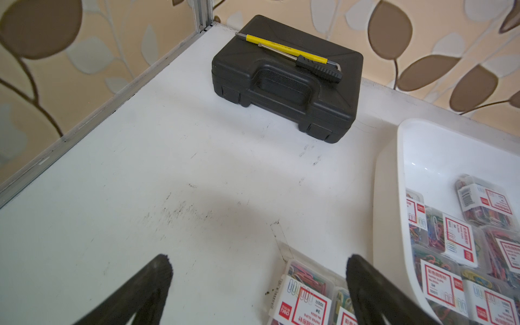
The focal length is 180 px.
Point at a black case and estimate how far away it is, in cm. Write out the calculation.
Position in the image: (257, 77)
Edge pixels: (220, 50), (357, 103)
Size in pixels = √((357 − 220)² + (103 − 50)²) = 147 px
Physical size ≈ 22.3 cm
Depth = focal length × physical size / size in pixels = 180 × 22.3 / 147 = 27.3 cm
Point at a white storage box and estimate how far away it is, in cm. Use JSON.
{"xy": [428, 155], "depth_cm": 28.3}
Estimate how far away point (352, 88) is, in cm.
28.3
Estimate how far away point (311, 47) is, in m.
0.327
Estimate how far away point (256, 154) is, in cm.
27.7
